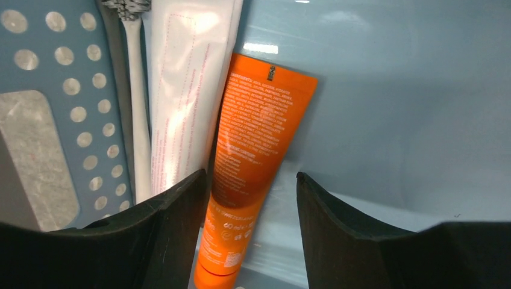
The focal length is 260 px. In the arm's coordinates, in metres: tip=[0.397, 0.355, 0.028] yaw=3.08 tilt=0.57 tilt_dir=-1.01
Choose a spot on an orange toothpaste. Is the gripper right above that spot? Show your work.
Orange toothpaste: pixel (269, 93)
Spot straight below the gripper: (250, 176)
Error right in the picture ≈ 0.010 m
Error up in the picture ≈ 0.048 m
Picture right, in the arm's axes = (cos(yaw), sin(yaw)) = (cos(3.08), sin(3.08)) = (-0.998, 0.062)
Picture up, in the arm's axes = (-sin(yaw), cos(yaw)) = (-0.062, -0.998)
Move = error right · picture right + error up · picture up = 0.010 · (-0.998, 0.062) + 0.048 · (-0.062, -0.998) = (-0.013, -0.047) m
Goal = tip + move = (0.397, 0.355) + (-0.013, -0.047) = (0.384, 0.308) m
Length of the move = √((-0.013)² + (-0.047)²) = 0.049 m
Lined up (within 0.02 m)? 0.049 ≥ 0.02, so no
